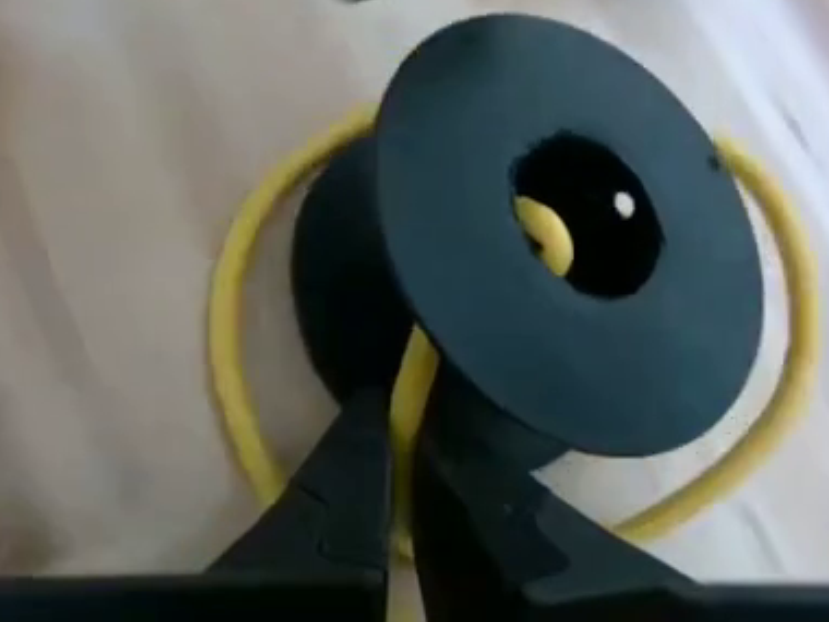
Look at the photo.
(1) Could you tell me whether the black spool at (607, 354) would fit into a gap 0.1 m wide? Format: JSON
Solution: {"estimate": true}
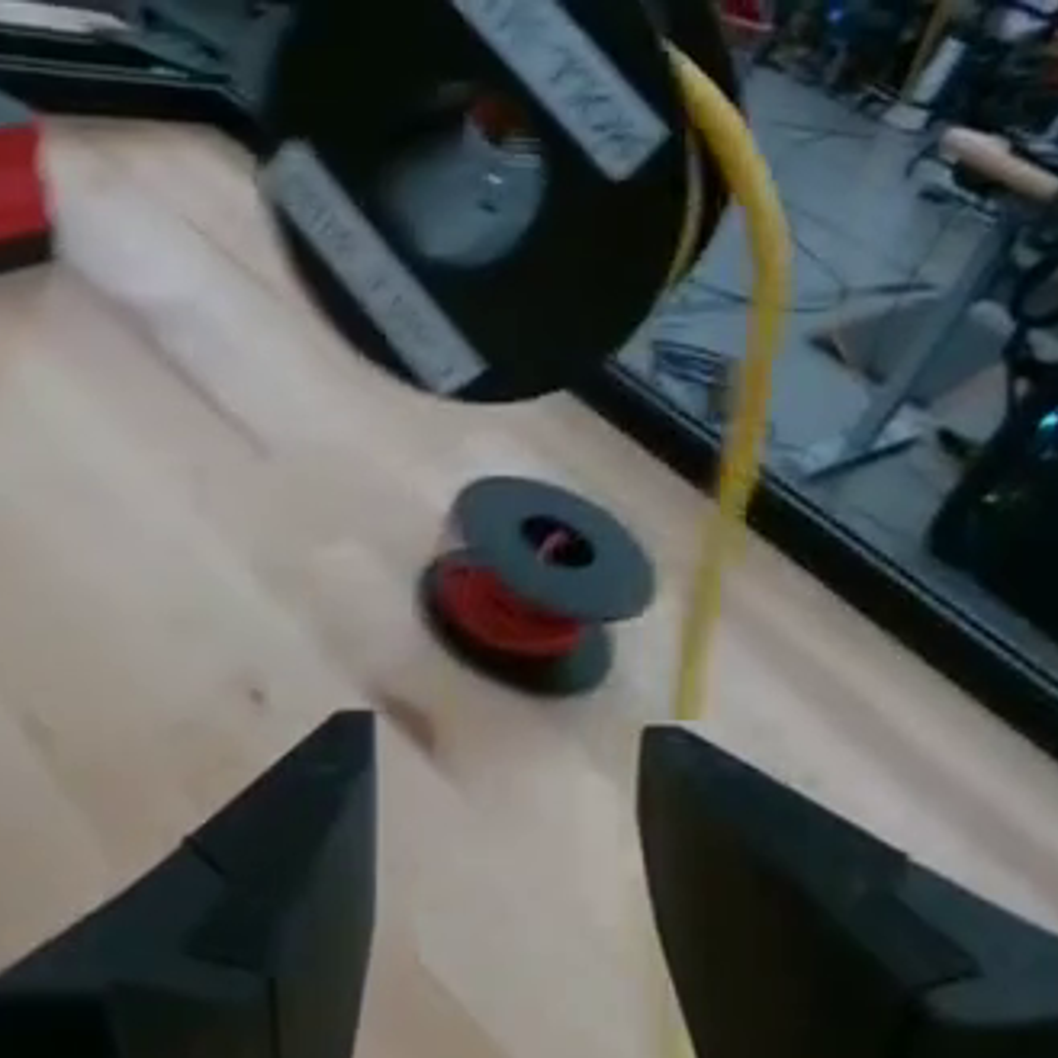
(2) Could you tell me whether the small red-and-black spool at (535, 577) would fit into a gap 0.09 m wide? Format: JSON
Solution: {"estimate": true}
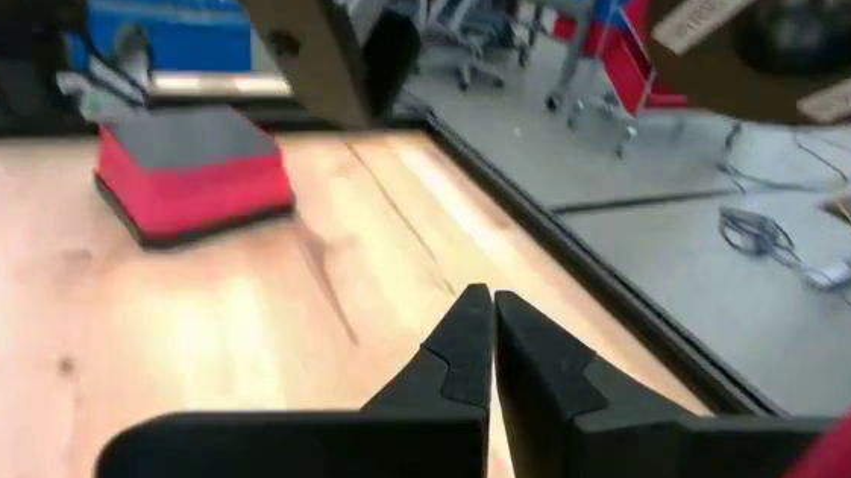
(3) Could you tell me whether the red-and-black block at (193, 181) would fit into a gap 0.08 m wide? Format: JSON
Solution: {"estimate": false}
